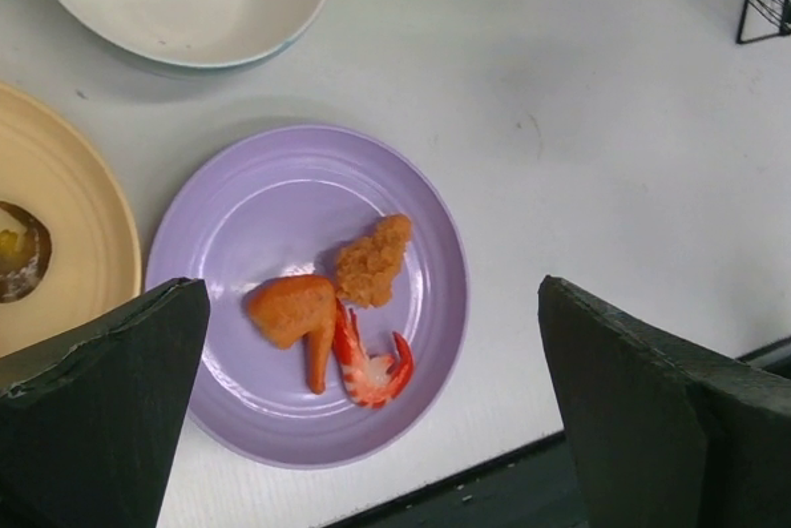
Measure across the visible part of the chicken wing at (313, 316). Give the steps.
True span ≈ 4.4 cm
Edge pixels: (280, 349), (336, 296)
Span in the image = √((336 − 280)² + (349 − 296)²) = 77 px
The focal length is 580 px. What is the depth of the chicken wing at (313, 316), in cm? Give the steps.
Depth = focal length × true span ÷ span in the image = 580 × 4.4 ÷ 77 = 33.1 cm
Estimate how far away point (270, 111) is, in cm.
36.4
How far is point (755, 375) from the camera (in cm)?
8.4
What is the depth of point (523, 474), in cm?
41.5
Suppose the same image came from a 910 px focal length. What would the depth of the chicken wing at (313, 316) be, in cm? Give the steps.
Depth = focal length × true span ÷ span in the image = 910 × 4.4 ÷ 77 = 52.0 cm
